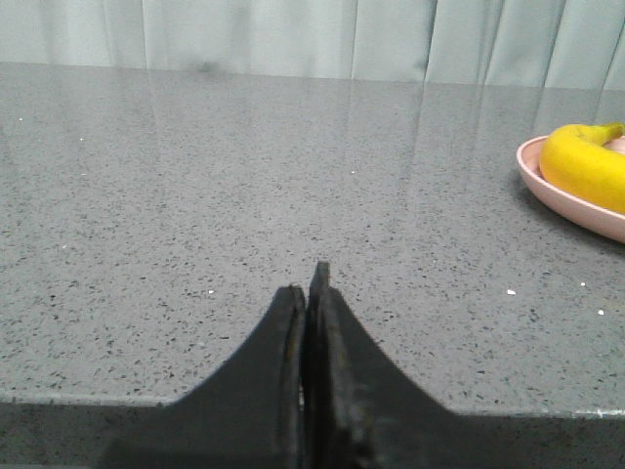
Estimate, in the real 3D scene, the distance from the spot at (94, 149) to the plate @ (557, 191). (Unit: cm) Looks like 37.2cm.
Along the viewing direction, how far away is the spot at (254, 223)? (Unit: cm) Approximately 31.5cm.
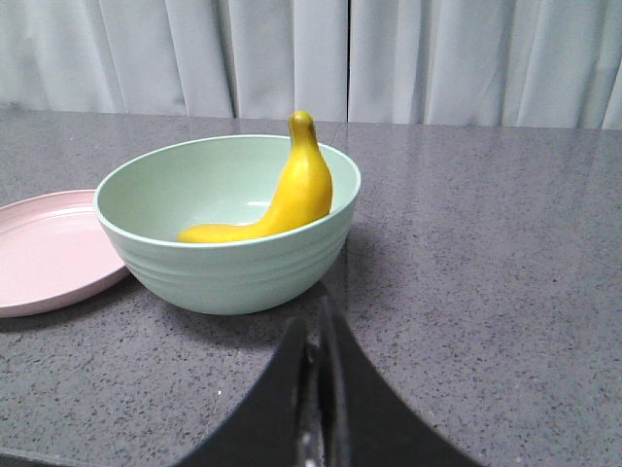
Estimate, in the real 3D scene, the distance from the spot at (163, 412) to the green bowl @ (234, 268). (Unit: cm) Looks like 9.8cm.
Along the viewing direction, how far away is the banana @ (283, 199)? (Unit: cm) Approximately 31.1cm.
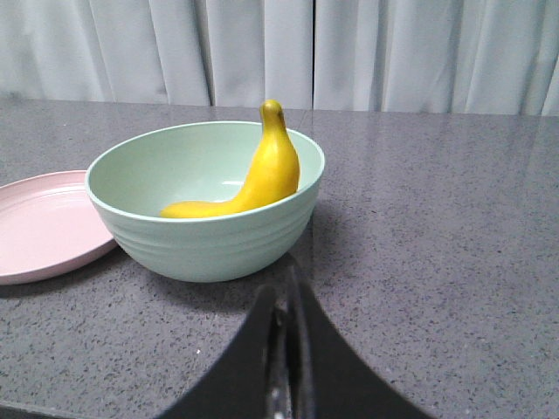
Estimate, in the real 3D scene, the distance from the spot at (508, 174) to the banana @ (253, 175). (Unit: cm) Looks like 37.8cm.
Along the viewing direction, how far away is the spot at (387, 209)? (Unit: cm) Approximately 47.2cm.
